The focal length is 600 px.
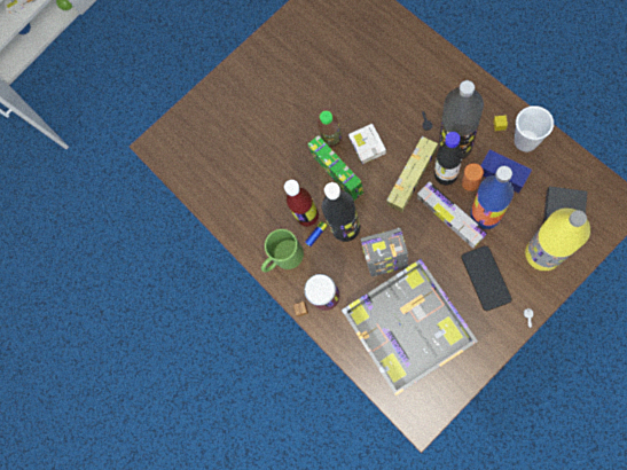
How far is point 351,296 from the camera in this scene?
1.499 metres

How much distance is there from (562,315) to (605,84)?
2.960 feet

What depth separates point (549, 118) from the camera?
1.433 m

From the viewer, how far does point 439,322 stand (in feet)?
4.748

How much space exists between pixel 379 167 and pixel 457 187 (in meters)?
0.208

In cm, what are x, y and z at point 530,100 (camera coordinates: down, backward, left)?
(-51.3, -224.9, -82.5)

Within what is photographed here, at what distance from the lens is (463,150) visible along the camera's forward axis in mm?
1487

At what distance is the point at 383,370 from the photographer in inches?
54.52

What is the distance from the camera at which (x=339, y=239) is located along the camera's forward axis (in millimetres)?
1518

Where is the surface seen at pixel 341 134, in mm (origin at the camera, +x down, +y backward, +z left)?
(-266, -1585, -73)

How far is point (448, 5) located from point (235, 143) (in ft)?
4.158

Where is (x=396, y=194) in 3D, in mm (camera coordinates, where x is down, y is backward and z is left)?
(-103, -1508, -209)

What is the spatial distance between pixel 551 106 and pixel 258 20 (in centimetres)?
123.9

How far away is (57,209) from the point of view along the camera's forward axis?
7.964 ft

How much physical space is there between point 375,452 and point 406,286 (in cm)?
80.7

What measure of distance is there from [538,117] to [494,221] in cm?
29.1

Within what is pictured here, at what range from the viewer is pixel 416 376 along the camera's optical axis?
1424mm

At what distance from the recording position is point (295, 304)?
1.486 meters
